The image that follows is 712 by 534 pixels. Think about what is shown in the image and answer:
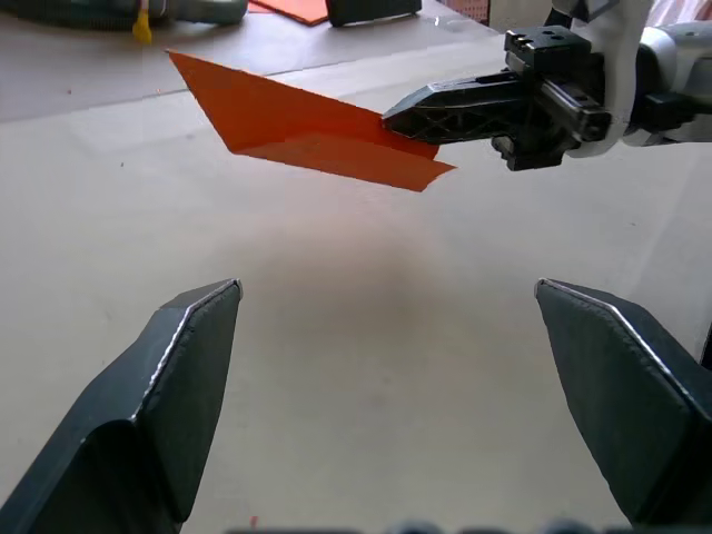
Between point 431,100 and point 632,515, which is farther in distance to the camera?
point 431,100

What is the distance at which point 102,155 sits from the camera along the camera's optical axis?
27.5 cm

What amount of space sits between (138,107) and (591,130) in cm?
29.9

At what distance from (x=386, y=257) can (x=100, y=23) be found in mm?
325

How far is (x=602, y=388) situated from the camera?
0.076 metres

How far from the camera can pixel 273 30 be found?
0.469 meters

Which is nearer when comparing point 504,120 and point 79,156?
point 504,120

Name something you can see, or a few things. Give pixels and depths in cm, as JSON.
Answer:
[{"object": "airplane", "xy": [300, 124], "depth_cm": 19.9}]

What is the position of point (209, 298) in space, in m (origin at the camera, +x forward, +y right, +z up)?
(0.085, -0.028, -0.007)

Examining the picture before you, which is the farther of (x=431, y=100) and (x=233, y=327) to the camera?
(x=431, y=100)

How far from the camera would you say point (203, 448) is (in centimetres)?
7.7

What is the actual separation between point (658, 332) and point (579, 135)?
5.50 inches

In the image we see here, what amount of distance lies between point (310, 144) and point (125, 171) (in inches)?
5.32

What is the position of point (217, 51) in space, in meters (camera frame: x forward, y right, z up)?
(0.403, -0.126, 0.196)

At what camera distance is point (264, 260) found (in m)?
0.241

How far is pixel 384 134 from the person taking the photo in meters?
0.218

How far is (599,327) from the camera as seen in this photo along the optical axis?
0.077 m

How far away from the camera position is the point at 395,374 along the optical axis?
0.206 meters
